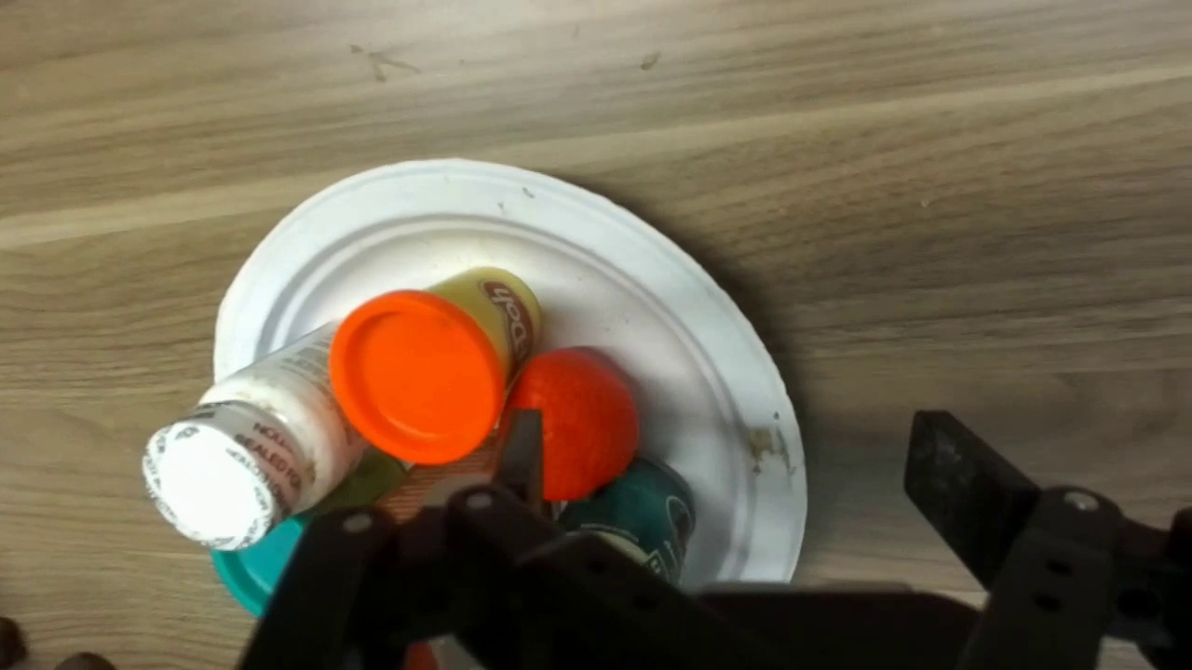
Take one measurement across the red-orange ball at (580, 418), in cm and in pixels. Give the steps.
True size ≈ 4.3 cm
Edge pixels: (555, 350), (604, 484)
Apparent size = √((604 − 555)² + (484 − 350)²) = 143 px
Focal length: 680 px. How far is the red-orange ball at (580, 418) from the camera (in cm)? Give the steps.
Distance = focal length × true size ÷ apparent size = 680 × 4.3 ÷ 143 = 20.4 cm
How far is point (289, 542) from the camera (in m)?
0.222
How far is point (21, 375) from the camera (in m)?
0.315
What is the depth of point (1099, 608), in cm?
8.4
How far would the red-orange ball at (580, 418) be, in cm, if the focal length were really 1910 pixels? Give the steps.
Distance = focal length × true size ÷ apparent size = 1910 × 4.3 ÷ 143 = 57.4 cm
